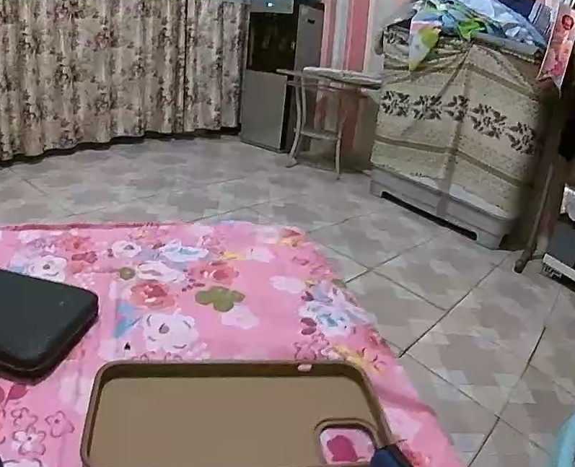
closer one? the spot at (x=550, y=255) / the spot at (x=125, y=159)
the spot at (x=550, y=255)

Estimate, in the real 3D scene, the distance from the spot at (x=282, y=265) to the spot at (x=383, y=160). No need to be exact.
approx. 1.9 m

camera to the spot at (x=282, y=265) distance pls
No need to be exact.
approx. 0.4 m

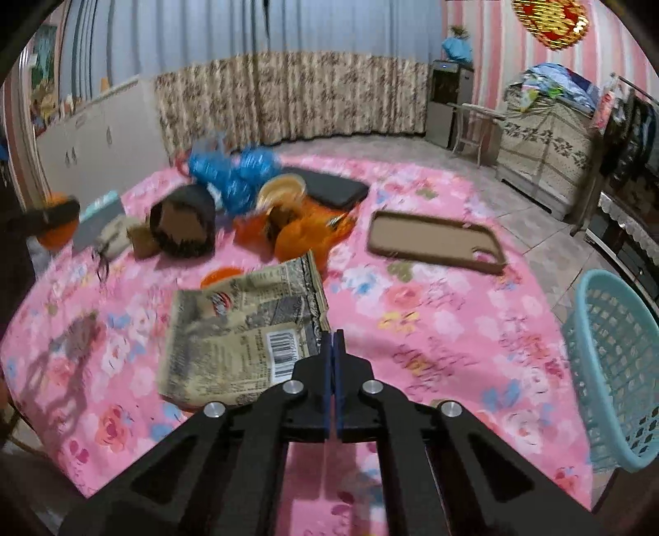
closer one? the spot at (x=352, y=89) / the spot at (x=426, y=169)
the spot at (x=426, y=169)

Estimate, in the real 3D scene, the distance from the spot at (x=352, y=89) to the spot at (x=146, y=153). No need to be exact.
approx. 2.0 m

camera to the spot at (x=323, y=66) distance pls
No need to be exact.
approx. 1.8 m

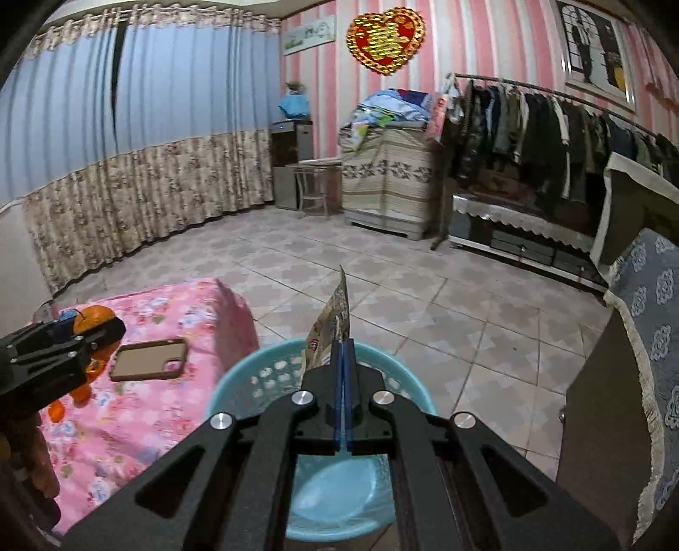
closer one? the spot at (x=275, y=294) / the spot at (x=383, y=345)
the spot at (x=383, y=345)

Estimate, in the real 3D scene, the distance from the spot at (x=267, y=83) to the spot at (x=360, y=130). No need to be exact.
approx. 1.6 m

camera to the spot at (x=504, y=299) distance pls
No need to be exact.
approx. 1.3 m

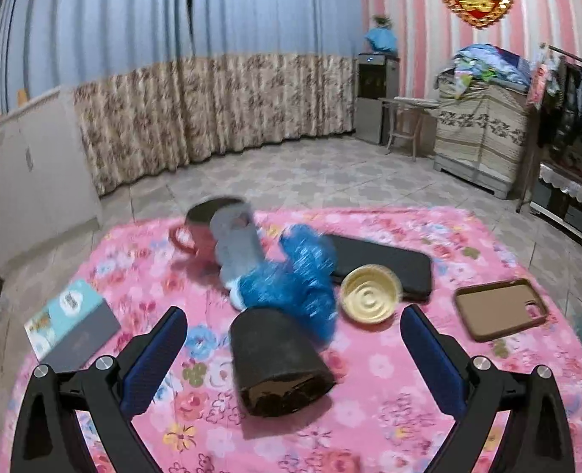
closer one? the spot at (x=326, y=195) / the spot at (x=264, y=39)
the spot at (x=326, y=195)

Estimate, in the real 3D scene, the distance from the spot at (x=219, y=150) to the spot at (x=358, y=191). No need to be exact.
approx. 1.4 m

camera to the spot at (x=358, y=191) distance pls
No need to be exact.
approx. 1.6 m

